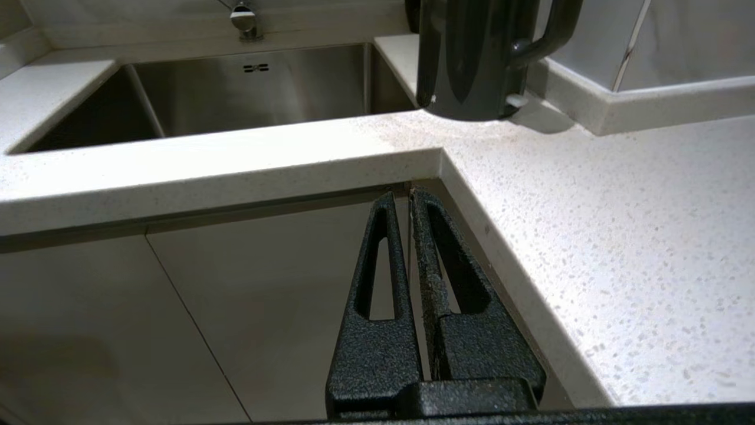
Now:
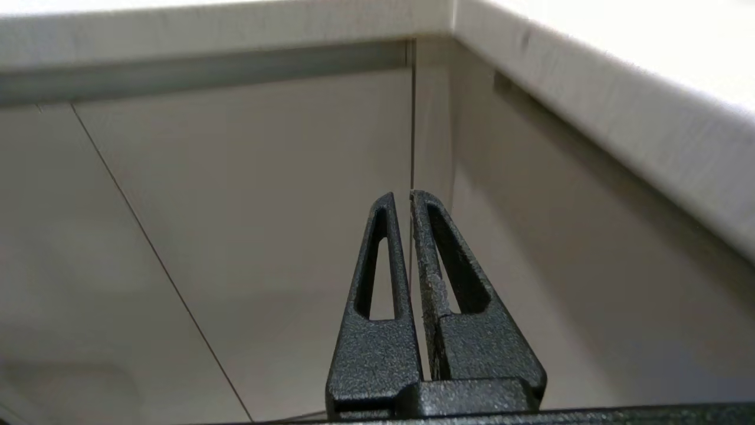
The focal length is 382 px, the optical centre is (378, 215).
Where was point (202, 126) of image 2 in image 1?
[245, 242]
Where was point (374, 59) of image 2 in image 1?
[378, 193]
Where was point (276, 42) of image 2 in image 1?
[304, 191]
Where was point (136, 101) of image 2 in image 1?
[196, 229]
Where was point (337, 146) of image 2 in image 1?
[349, 250]
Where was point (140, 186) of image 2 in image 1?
[194, 283]
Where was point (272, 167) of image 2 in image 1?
[297, 266]
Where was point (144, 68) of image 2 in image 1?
[205, 209]
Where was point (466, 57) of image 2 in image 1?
[450, 195]
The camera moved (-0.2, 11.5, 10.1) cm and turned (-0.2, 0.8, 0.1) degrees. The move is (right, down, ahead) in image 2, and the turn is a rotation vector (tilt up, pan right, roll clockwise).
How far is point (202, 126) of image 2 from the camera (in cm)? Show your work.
Same point in image 1: (245, 242)
Lens distortion: small
With the camera's turn undone = (245, 242) rotated by (0.2, -0.8, -0.1) degrees = (239, 241)
Parallax in y = 241 - 126 = 115 px
Pixels from centre = 241 - 215 = 26 px
Depth = (focal length × move down - pixels from centre × move ahead) / parallax = (382 × 11.5 - 26 × 10.1) / 115 = (4393 - 262.6) / 115 = 4130.4 / 115 = 35.9 cm
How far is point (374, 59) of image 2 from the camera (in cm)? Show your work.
Same point in image 1: (378, 193)
Lens distortion: small
With the camera's turn undone = (378, 193) rotated by (0.2, -0.8, -0.1) degrees = (373, 192)
Parallax in y = 192 - 59 = 133 px
Pixels from centre = 192 - 215 = -23 px
Depth = (focal length × move down - pixels from centre × move ahead) / parallax = (382 × 11.5 - (-23) × 10.1) / 133 = (4393 - (-232.3)) / 133 = 4625.3 / 133 = 34.8 cm
